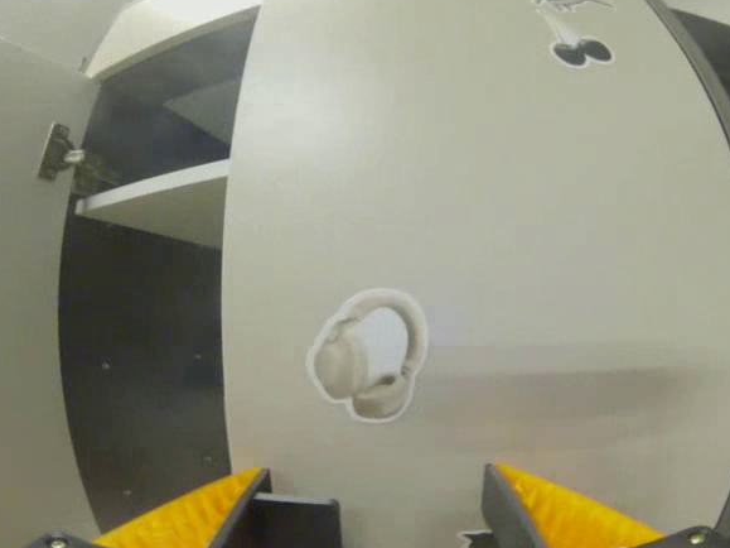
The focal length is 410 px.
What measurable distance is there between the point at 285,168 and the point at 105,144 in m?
0.308

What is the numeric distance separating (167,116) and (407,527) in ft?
1.725

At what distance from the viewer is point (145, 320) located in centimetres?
40.1

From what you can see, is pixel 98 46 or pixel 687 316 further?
pixel 98 46

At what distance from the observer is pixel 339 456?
0.143m

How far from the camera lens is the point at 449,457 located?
0.137 metres

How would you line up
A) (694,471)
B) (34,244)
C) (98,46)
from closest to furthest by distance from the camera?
(694,471) → (34,244) → (98,46)

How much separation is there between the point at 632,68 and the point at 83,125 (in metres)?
0.442

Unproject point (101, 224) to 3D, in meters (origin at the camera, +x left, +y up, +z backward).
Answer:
(0.263, 0.062, -0.343)

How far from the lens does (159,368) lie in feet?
1.350

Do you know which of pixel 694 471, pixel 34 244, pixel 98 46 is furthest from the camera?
pixel 98 46

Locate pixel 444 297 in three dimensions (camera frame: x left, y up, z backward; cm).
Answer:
(-2.9, -1.0, -14.8)

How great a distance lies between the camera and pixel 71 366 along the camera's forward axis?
0.941ft

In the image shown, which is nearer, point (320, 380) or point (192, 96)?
point (320, 380)

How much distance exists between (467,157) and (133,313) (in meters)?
0.380

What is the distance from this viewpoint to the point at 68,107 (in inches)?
11.11

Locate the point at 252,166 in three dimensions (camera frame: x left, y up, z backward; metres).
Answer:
(0.050, 0.055, -0.170)

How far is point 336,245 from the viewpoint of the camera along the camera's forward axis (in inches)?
6.21

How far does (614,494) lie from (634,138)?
0.575 ft

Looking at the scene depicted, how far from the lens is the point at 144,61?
302mm

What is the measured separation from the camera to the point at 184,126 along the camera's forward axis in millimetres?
475

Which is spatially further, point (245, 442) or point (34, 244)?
point (34, 244)

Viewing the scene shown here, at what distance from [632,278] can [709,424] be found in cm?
8.5
